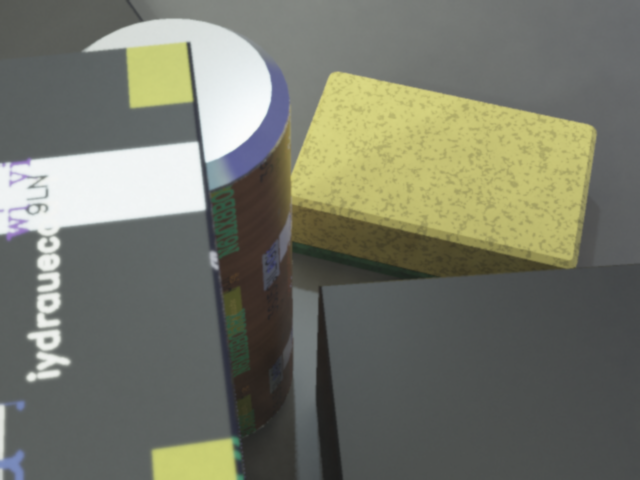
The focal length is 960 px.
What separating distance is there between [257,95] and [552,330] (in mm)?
101

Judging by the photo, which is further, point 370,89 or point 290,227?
point 370,89

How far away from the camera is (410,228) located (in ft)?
1.032

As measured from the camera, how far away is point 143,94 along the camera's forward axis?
0.473ft

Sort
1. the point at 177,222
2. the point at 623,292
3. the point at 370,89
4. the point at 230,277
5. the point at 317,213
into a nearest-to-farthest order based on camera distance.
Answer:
1. the point at 177,222
2. the point at 230,277
3. the point at 623,292
4. the point at 317,213
5. the point at 370,89

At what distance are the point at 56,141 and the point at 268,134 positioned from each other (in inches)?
2.77

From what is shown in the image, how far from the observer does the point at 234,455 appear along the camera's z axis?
111mm

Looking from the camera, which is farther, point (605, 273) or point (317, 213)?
point (317, 213)

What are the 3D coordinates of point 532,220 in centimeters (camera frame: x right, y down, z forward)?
(7.0, -0.6, 31.6)

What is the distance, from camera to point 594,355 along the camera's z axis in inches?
9.60

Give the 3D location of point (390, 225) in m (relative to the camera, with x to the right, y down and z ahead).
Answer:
(0.023, -0.005, 0.316)

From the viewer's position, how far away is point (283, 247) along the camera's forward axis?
239 millimetres

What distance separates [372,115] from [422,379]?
0.130 m

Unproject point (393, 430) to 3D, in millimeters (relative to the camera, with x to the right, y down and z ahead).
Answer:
(18, 46, 231)

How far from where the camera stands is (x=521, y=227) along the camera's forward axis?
0.314m

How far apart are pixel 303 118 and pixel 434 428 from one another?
181 mm

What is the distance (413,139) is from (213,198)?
0.491 feet

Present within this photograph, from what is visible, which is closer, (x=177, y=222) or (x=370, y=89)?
(x=177, y=222)

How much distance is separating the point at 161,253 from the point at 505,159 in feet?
0.730

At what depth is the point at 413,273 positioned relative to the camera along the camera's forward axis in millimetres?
334

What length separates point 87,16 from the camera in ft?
1.321

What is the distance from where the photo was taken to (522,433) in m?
0.231

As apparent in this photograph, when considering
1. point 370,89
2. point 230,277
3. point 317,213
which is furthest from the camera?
point 370,89
